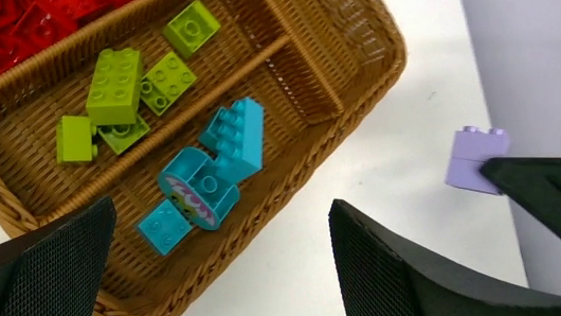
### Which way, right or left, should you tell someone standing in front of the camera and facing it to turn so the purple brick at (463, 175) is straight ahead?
left

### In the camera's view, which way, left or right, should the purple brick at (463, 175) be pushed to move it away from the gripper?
right

